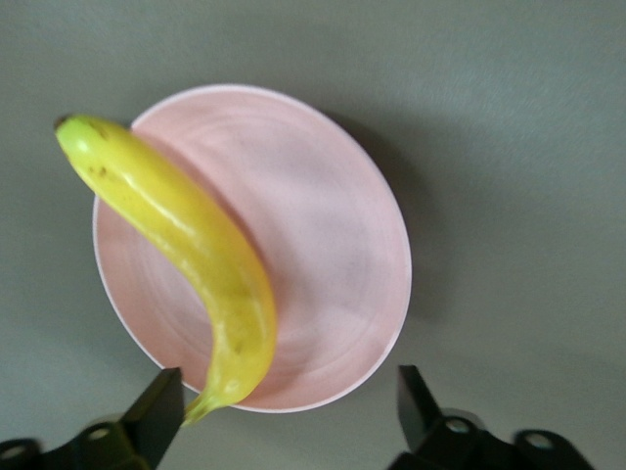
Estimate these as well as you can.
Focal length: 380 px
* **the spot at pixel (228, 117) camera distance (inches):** 8.4
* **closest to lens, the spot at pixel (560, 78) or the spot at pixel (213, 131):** spot at pixel (560, 78)
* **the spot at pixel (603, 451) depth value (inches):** 8.7
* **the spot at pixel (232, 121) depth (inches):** 8.4
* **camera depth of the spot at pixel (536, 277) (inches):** 8.1
